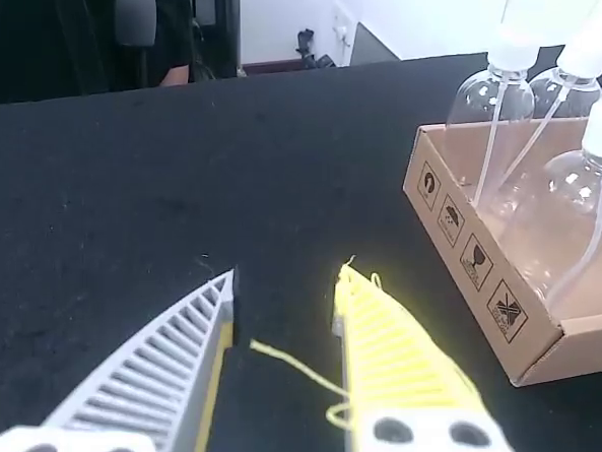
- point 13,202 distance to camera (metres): 0.260
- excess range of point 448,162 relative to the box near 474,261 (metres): 0.037
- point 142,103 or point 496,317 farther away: point 142,103
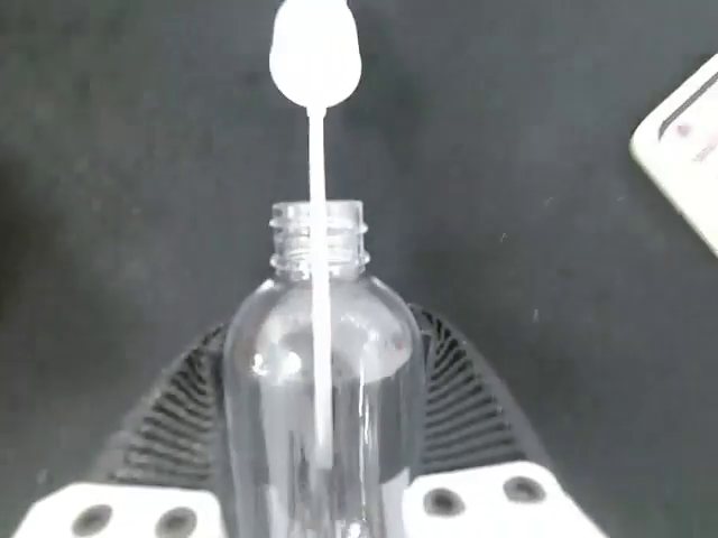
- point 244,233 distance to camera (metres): 0.150
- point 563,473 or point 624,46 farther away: point 624,46
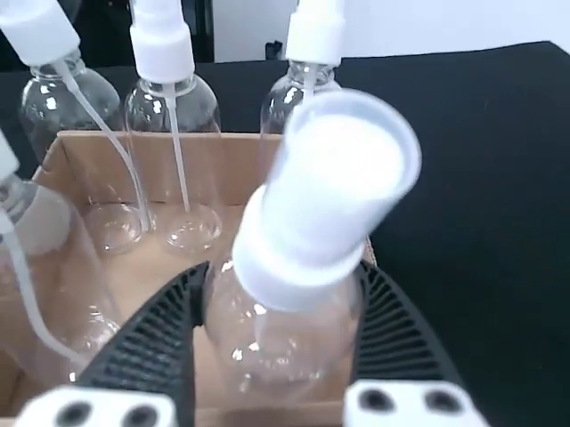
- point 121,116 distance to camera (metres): 0.180
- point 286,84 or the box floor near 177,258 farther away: box floor near 177,258
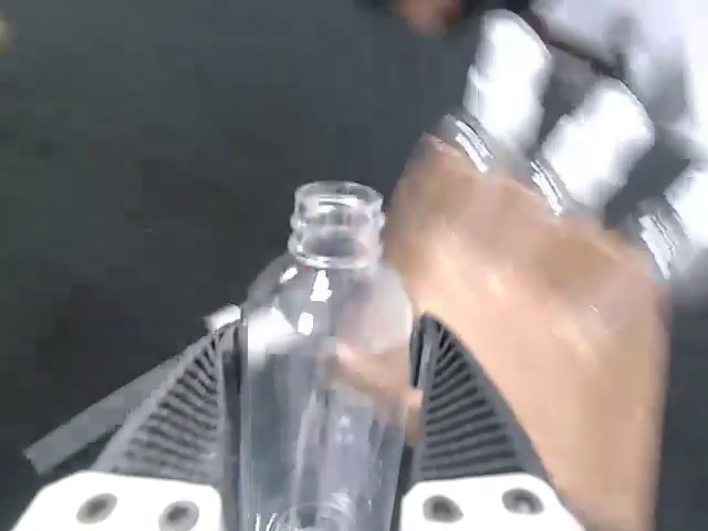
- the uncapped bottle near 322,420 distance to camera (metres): 0.116
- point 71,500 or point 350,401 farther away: point 350,401
